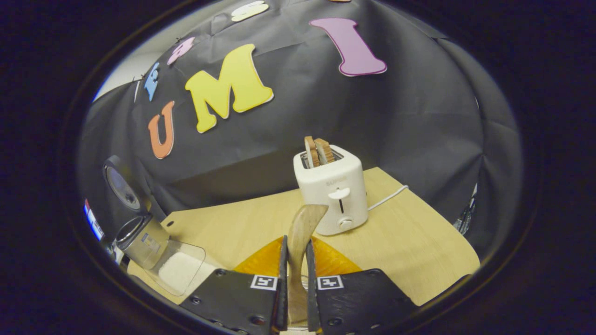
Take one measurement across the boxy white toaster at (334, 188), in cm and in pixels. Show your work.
Real size ≈ 11.2 cm
Endpoints: (302, 197), (363, 182)
Size in pixels = √((363 - 302)² + (197 - 182)²) = 63 px
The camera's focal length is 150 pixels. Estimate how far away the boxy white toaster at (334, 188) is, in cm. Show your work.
Distance from the camera = focal length × real size / size in pixels = 150 × 11.2 / 63 = 26.7 cm
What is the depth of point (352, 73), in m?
0.306
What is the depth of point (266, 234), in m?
0.362
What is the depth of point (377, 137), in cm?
41.9
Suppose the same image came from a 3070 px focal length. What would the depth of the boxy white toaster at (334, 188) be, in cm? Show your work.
Distance from the camera = focal length × real size / size in pixels = 3070 × 11.2 / 63 = 545.8 cm
